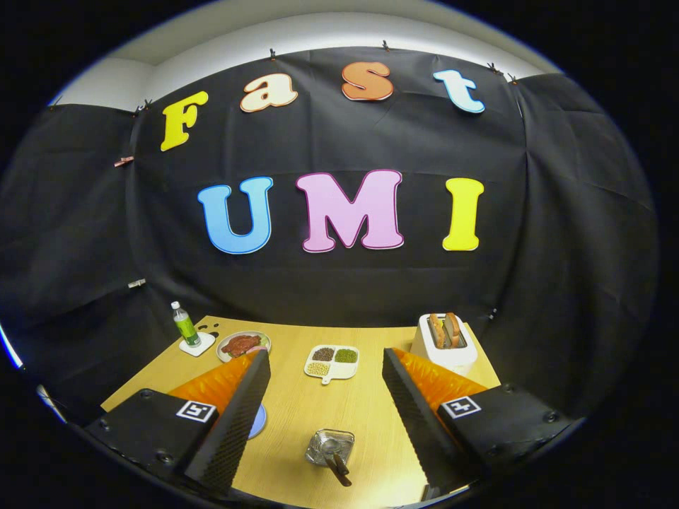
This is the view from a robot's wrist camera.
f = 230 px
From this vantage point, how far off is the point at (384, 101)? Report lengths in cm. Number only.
66
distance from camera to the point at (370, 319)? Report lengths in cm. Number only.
93
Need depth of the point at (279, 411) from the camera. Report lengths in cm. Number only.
45
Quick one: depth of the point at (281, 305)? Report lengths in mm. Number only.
949
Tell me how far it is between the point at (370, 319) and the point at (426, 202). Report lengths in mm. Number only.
574
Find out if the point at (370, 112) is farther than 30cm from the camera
yes
